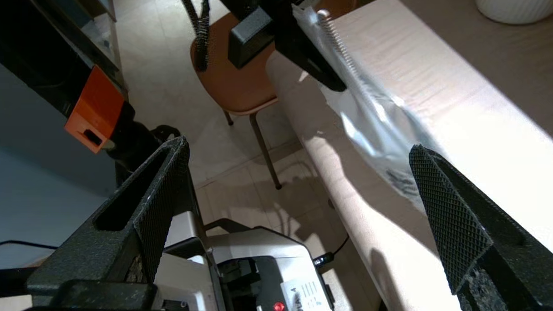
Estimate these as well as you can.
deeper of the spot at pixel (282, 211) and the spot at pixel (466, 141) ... The spot at pixel (282, 211)
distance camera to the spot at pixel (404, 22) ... 40.1 centimetres
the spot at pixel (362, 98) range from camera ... 21.6 centimetres
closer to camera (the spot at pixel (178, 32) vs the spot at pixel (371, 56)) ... The spot at pixel (371, 56)
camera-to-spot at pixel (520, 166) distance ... 28.2 centimetres
